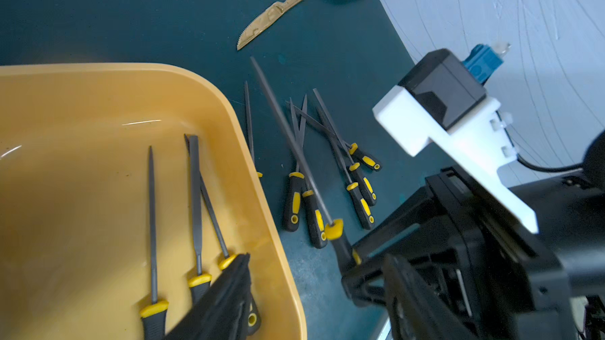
<question>need to line the fingers up with the yellow box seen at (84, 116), which way, left or right? Answer in a sentence.</question>
<answer>Relative to the gripper, the yellow box is on the left.</answer>
<question>Question for the scene: gripper goes 21 centimeters ahead in its facing direction — is the yellow box still beyond it?</question>
<answer>Nope.</answer>
<question>How much higher or lower than the tool line is the yellow box, as seen by the wrist camera? Answer in cm. Answer in a sentence.</question>
<answer>In the wrist view, the vertical jog that puts the tool tip in line with the yellow box is 2.7 centimeters up.</answer>
